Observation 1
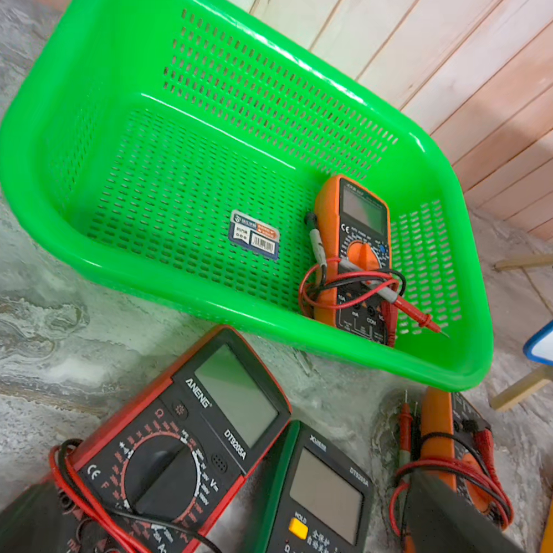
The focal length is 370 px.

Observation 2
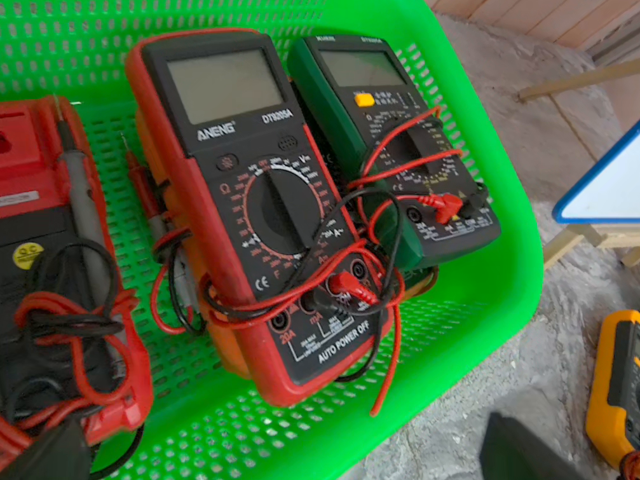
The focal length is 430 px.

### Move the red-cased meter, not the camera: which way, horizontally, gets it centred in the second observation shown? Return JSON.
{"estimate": "right"}

